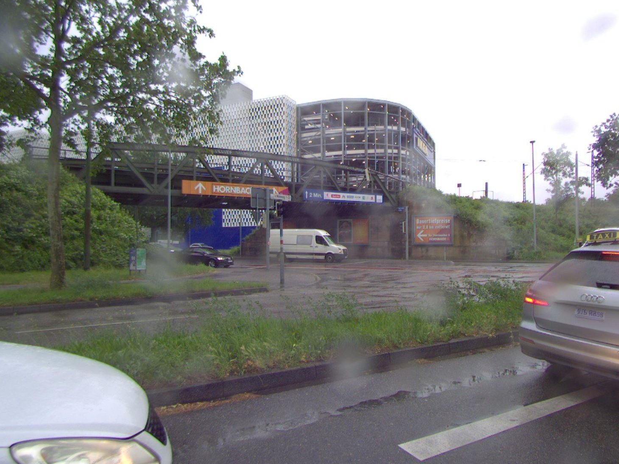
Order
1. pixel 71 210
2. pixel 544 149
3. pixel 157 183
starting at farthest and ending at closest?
1. pixel 544 149
2. pixel 157 183
3. pixel 71 210

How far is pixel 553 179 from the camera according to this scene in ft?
155

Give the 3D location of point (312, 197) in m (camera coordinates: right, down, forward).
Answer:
(0.33, -2.98, 38.13)

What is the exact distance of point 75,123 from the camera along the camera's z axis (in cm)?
1475

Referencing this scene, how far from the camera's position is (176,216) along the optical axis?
6752cm

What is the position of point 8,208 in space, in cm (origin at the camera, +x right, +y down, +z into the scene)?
(-1601, -119, 2252)

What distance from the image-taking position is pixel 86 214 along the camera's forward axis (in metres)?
19.8

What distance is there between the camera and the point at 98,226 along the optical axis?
23.1m

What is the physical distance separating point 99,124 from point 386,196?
32.4 meters

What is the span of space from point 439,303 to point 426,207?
34812mm

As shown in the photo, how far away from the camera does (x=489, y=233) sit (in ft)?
126

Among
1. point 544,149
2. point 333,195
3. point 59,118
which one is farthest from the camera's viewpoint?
point 544,149

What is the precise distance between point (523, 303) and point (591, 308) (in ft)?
1.99

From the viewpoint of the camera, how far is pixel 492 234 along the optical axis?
125 feet

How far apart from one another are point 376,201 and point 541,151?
68.4ft

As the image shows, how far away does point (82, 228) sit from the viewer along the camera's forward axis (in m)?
19.8

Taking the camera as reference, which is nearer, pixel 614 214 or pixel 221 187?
pixel 221 187

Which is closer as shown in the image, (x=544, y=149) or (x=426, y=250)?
(x=426, y=250)

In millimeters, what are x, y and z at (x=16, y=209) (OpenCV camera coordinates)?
(-15694, -1176, 22671)

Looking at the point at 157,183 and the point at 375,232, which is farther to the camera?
the point at 375,232

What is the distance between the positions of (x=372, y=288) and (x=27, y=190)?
2144 cm

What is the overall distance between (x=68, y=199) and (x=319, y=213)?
90.0ft

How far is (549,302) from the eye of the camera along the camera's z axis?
4.03 m
